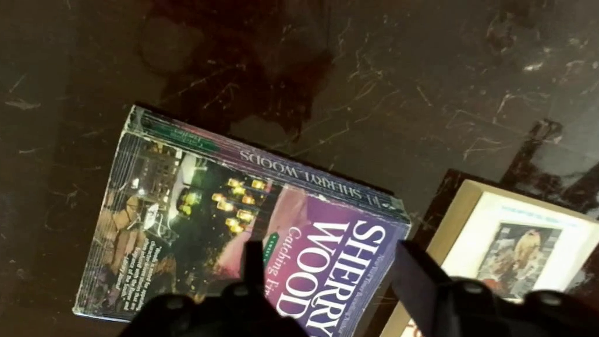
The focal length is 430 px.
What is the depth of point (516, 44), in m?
0.24
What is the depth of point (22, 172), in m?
0.24
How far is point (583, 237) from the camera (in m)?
0.28
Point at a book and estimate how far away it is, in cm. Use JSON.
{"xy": [204, 194], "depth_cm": 21.6}
